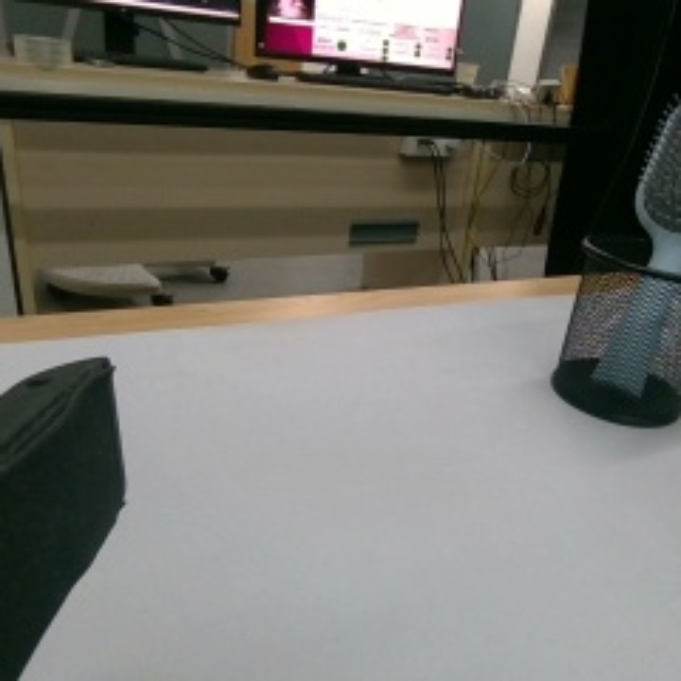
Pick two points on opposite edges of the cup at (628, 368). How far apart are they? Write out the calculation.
Real span ≈ 9.3 cm
Edge pixels: (614, 422), (655, 271)
Span in the image = √((655 - 614)² + (422 - 271)²) = 156 px
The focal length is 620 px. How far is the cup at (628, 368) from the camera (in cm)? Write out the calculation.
Distance from the camera = focal length × real span / span in the image = 620 × 9.3 / 156 = 37.0 cm
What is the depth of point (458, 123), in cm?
132.0
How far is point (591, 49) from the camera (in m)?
1.463
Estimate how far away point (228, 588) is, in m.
0.225
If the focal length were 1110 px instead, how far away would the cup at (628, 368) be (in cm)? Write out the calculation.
Distance from the camera = focal length × real span / span in the image = 1110 × 9.3 / 156 = 66.2 cm
